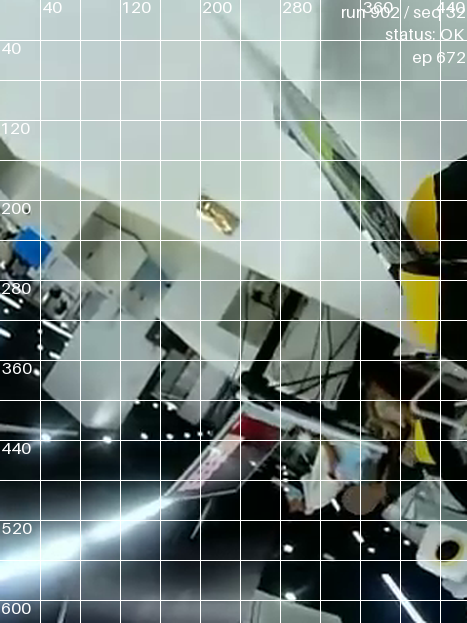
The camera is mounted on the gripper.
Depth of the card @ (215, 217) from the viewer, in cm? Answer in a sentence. It's 44 centimetres away.
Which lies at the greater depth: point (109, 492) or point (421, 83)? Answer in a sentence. The farther one is point (109, 492).
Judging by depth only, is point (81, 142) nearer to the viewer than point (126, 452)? yes
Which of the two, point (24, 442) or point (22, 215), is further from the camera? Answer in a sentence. Point (24, 442) is deeper.
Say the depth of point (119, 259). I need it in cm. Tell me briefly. Depth: 357 centimetres.
